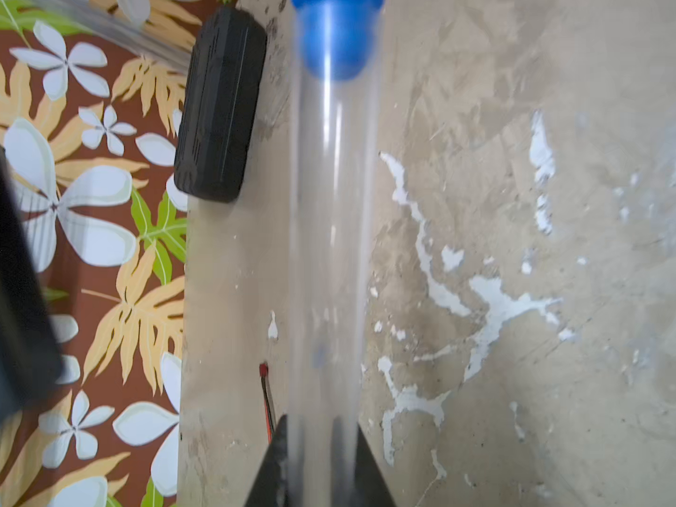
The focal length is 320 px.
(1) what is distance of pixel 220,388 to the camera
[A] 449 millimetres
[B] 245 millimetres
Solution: [A]
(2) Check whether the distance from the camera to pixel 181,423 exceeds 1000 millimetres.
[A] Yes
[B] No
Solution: [B]
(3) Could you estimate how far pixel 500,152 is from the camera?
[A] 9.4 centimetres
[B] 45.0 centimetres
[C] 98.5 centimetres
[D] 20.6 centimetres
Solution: [D]
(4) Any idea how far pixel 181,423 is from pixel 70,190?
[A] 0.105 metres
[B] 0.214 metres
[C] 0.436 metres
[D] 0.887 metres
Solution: [C]
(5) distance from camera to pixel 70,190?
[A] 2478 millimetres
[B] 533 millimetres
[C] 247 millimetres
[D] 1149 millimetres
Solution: [B]
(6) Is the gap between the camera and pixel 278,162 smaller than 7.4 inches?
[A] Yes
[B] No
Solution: [B]
